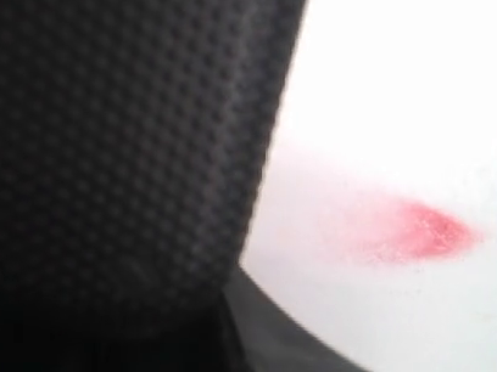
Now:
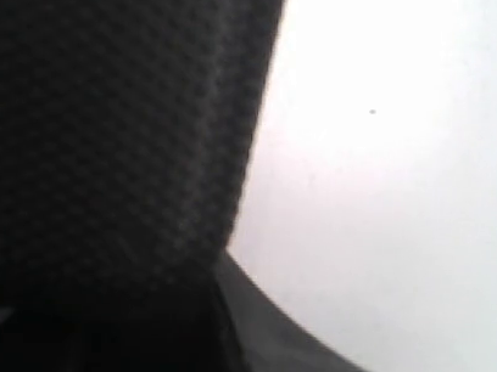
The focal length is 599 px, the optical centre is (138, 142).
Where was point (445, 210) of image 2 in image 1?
out of view
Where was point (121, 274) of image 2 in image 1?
moved
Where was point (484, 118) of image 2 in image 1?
out of view
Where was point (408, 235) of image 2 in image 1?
out of view
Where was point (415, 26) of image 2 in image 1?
out of view
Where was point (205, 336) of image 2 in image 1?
on the gripper
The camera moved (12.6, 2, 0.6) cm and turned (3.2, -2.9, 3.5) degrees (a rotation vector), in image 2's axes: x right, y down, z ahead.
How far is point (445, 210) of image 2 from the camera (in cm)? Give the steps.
Same point in image 1: out of view, so can't triangulate
Depth ≈ 13.0 cm
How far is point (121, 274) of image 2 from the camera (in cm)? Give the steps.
Same point in image 1: it moved, so can't triangulate
Depth ≈ 8.2 cm
